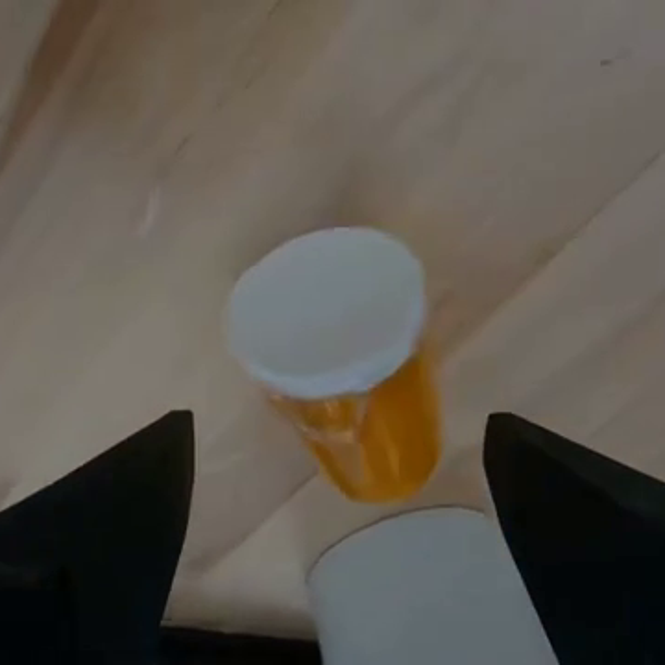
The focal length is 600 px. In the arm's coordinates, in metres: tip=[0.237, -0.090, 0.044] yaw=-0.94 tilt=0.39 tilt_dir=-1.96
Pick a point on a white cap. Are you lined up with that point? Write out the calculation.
White cap: at (324, 316)
Where the gripper would land: (330, 393)
Gap right in the image ≈ 0.002 m
Gap up in the image ≈ 0.007 m
Image right, in the arm's axes = (cos(yaw), sin(yaw)) = (cos(-0.94), sin(-0.94)) = (0.590, -0.808)
Image up, in the arm's axes = (-sin(yaw), cos(yaw)) = (0.808, 0.590)
Move = gap right · image right + gap up · image up = 0.002 · (0.590, -0.808) + 0.007 · (0.808, 0.590) = (0.007, 0.003) m
Target = tip + move = (0.237, -0.090) + (0.007, 0.003) = (0.244, -0.087) m
Distance to move = √(0.007² + 0.003²) = 0.008 m
Lined up (within 0.02 m)? 0.008 < 0.02, so yes
